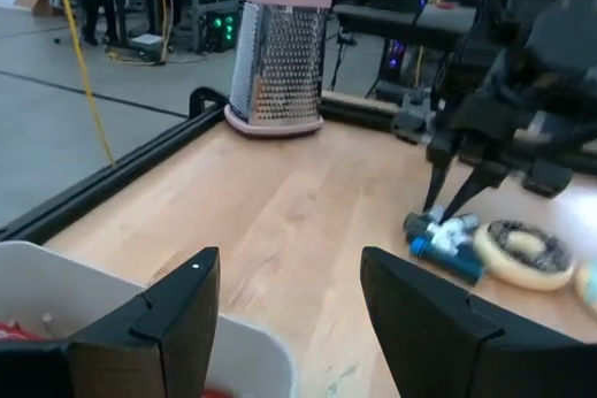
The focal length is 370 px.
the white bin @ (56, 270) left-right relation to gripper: left
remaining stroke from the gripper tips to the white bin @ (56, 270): 10 centimetres
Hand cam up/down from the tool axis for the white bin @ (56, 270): down
